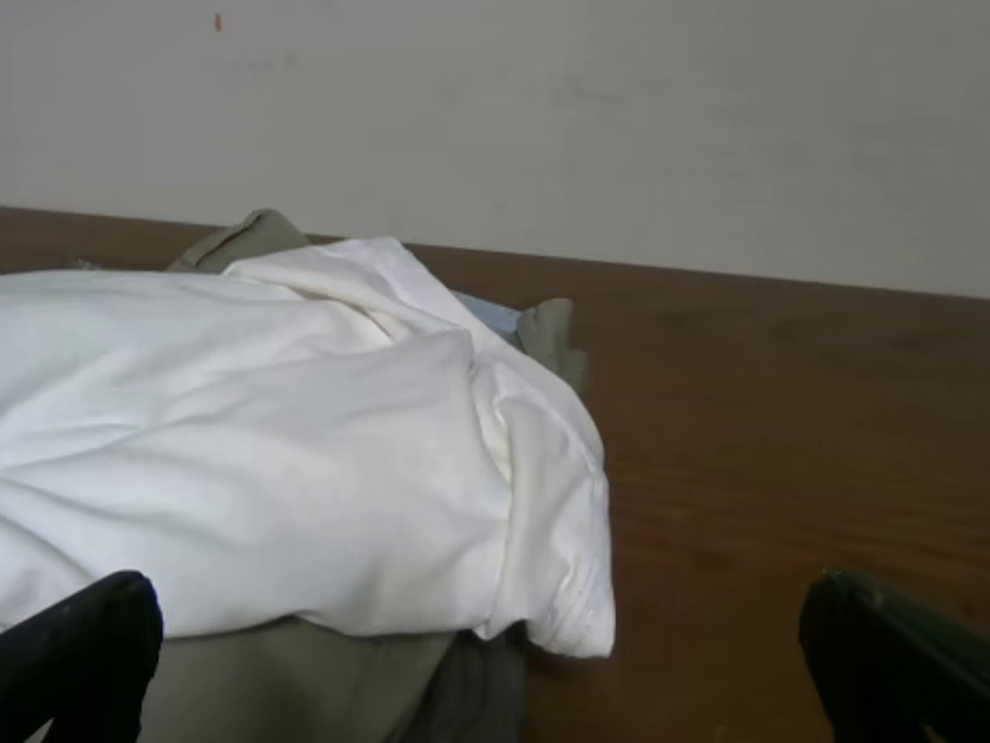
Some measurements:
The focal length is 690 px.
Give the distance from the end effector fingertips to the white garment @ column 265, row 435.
Close to 0.137 m.

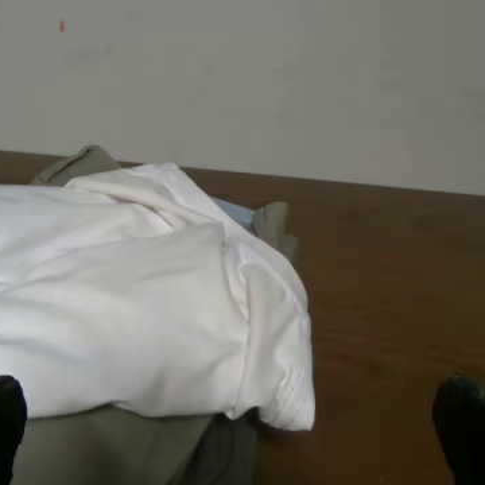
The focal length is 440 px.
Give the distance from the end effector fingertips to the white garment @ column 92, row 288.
Close to 0.137 m.

